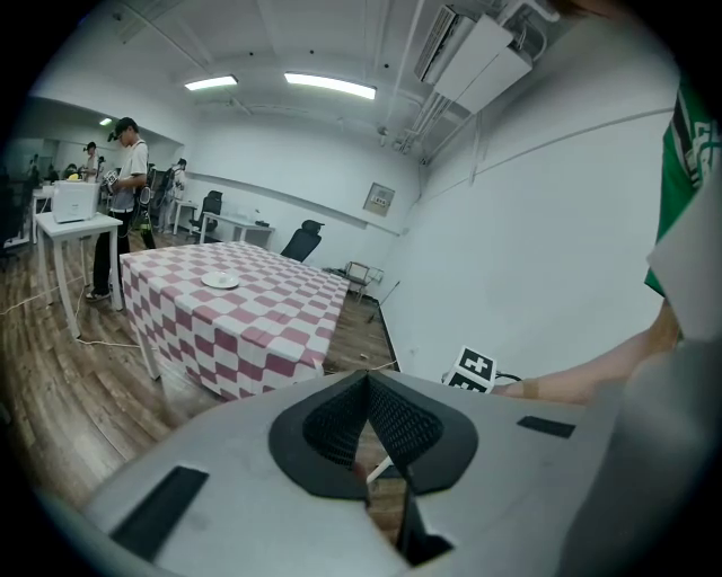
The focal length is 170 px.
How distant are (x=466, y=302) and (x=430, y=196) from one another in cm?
207.9

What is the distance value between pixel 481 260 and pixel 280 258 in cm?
146.9

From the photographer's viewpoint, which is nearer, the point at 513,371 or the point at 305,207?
the point at 513,371

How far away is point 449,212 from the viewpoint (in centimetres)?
169.2

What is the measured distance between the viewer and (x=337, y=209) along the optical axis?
299.7cm

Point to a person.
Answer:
(123, 191)

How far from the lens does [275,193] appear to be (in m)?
2.807

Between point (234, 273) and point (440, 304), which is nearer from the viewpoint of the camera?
point (234, 273)

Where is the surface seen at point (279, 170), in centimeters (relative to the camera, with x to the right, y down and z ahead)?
(-162.2, -223.3, 265.5)

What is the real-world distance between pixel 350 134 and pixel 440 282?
3215mm

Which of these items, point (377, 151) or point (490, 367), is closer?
point (490, 367)

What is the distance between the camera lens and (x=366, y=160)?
2.765 metres

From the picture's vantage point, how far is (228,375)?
42.9cm

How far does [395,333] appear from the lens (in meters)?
2.058

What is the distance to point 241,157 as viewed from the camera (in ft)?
8.050

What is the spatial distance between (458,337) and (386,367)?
0.889 metres

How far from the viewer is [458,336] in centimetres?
104.8

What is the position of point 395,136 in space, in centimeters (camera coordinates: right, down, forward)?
(53.1, -266.1, 238.5)
